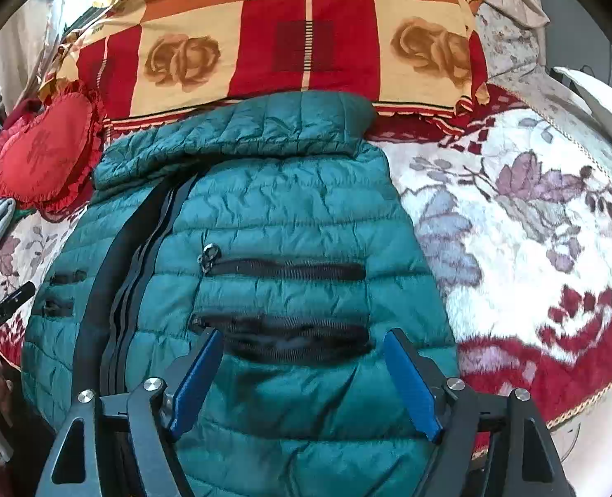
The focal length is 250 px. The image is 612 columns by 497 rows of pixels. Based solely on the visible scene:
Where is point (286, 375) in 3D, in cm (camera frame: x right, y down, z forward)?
(-1.0, 6.5, 11.8)

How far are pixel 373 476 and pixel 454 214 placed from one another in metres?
0.221

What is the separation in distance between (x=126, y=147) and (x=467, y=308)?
485 mm

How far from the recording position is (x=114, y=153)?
0.997ft

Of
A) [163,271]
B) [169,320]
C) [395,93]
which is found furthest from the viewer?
[395,93]

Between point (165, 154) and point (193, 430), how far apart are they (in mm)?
291

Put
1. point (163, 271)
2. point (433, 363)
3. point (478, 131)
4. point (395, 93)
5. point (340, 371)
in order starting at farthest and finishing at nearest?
point (395, 93) > point (478, 131) > point (163, 271) > point (340, 371) > point (433, 363)

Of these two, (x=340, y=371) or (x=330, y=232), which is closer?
(x=340, y=371)

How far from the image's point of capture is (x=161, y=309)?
151 mm

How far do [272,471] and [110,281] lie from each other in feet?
0.628

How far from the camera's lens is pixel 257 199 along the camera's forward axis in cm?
20.8

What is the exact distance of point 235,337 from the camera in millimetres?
135

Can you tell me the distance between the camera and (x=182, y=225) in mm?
203

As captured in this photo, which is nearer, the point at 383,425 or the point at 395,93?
the point at 383,425

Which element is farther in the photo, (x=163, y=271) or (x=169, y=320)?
(x=163, y=271)

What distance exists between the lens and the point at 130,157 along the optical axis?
30.8 centimetres

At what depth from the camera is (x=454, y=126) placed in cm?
34.8

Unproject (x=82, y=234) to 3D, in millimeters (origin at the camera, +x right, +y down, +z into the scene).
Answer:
(-303, -26, 247)

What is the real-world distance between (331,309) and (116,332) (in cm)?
16.1

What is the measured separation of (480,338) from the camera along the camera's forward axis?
13.8cm

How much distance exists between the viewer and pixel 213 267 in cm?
16.9

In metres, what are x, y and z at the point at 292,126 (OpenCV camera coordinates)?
(-0.015, -0.138, 0.264)

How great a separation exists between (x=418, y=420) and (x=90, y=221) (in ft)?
1.334
